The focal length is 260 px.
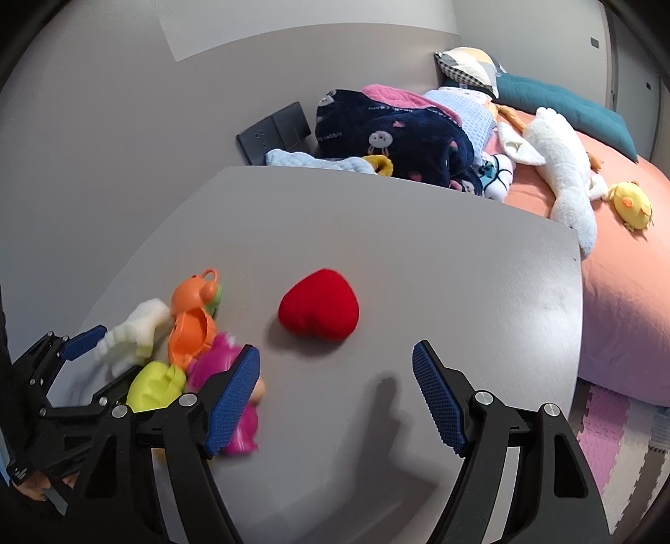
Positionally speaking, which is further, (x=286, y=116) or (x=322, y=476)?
(x=286, y=116)

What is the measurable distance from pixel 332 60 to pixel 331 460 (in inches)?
28.54

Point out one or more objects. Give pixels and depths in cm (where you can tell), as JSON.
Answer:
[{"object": "magenta mould", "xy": [235, 419], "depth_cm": 8.2}, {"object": "bed", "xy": [620, 251]}, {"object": "dark wall socket", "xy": [272, 132], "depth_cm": 42.6}, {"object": "yellow chick", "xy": [632, 205]}, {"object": "navy blanket", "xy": [390, 134], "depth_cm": 36.6}, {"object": "white plush goose", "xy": [561, 176]}]

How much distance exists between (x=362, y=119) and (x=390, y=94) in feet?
0.377

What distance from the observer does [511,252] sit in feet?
0.515

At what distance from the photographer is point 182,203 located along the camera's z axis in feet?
1.130

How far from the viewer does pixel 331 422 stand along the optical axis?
4.81 inches

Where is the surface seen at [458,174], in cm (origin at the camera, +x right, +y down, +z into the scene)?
(21.7, -18.9, 39.0)

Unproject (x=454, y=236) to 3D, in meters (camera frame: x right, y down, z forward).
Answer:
(0.090, -0.034, 0.178)

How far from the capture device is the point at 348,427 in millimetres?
119

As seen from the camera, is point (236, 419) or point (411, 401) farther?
point (411, 401)

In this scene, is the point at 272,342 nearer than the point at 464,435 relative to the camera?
No

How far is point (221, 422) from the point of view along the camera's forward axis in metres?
0.071

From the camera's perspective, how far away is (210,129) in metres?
0.328

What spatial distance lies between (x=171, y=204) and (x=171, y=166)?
0.061m

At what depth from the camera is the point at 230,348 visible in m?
0.124

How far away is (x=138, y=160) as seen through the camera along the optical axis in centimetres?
25.3

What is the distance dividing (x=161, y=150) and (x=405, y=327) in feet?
1.291
